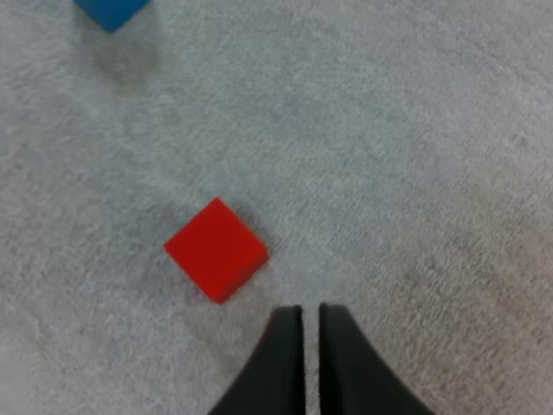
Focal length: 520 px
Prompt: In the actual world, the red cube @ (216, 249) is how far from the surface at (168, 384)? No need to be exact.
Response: About 8 cm

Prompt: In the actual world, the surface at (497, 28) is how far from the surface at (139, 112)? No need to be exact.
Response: About 23 cm

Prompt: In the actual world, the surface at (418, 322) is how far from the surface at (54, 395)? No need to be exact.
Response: About 20 cm

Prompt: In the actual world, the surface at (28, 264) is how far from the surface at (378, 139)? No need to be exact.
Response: About 22 cm

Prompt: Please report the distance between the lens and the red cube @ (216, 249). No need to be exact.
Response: About 27 cm

